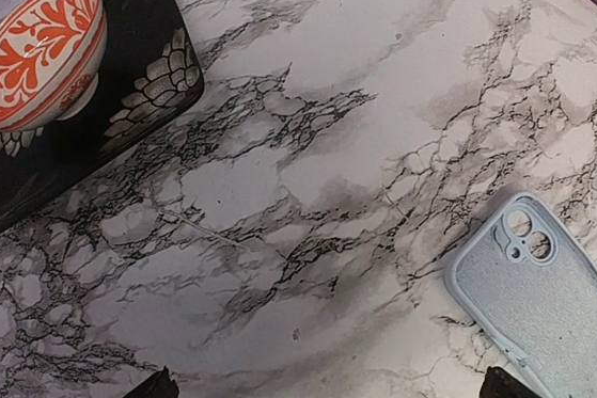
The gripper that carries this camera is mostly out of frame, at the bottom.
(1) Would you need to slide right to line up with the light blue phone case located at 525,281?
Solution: Yes
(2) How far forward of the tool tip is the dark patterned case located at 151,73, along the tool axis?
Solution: About 6.4 inches
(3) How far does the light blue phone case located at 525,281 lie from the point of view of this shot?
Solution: About 7.0 inches
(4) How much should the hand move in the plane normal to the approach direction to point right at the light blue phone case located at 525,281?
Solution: Right: 4.4 inches / down: 0.9 inches
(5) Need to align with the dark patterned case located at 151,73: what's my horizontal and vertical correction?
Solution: Left: 4.6 inches / up: 3.2 inches
